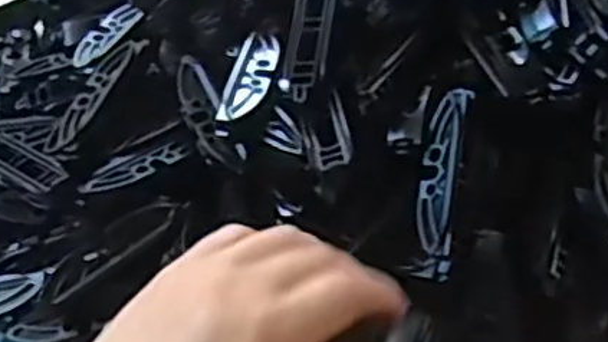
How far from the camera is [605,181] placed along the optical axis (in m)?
0.380

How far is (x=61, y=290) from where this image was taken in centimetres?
38.0

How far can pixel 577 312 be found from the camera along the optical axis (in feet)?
1.252

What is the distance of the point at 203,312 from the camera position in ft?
0.941

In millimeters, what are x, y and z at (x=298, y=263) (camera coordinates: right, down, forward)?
(-2, 32, 303)

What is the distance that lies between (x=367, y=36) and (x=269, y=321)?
0.564 feet

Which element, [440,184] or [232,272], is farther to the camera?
[440,184]

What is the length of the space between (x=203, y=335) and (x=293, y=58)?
162 mm

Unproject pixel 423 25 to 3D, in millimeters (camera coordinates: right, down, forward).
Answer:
(58, -71, 414)

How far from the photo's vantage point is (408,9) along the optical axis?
1.341 feet

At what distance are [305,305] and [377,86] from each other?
13.5 cm

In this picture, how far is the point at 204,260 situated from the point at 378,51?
0.144m

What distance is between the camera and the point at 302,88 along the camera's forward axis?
0.389 metres

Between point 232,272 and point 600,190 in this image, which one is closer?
point 232,272

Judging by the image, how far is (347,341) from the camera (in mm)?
305

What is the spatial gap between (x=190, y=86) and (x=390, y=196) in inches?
4.57

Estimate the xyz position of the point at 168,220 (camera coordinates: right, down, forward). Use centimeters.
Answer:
(-6.2, 2.3, 39.2)

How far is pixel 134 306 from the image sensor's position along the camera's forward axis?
12.14 inches

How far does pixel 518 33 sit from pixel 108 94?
7.81 inches

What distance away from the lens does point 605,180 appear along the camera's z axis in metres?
0.381
